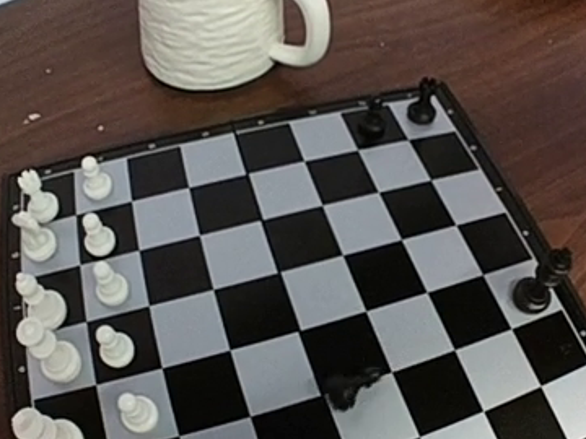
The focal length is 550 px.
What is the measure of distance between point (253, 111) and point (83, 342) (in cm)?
18.0

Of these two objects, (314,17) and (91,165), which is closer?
(91,165)

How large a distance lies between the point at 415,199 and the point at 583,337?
114 mm

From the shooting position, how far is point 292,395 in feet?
0.742

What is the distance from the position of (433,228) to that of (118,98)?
225 mm

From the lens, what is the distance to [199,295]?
0.253 meters

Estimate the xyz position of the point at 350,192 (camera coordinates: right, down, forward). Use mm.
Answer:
(31, -14, 289)

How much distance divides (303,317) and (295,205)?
63 mm

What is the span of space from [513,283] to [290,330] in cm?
11.3

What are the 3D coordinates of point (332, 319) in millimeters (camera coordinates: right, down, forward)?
(18, 46, 247)

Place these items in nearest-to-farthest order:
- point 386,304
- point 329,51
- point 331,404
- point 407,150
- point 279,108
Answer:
point 331,404 → point 386,304 → point 407,150 → point 279,108 → point 329,51

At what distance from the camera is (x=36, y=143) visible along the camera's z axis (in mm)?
332

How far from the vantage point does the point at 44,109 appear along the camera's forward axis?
1.148 ft

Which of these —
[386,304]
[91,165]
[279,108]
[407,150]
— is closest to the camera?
[386,304]

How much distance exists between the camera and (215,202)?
0.285 metres

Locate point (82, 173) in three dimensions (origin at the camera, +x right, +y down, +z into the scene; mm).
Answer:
(-120, -26, 296)

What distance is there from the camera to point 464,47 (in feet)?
1.290

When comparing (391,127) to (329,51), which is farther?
(329,51)

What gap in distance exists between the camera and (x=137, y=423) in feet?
0.694

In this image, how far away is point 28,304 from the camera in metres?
0.245

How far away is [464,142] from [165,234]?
17.9 centimetres

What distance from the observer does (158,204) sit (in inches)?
11.17

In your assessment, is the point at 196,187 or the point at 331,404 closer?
the point at 331,404
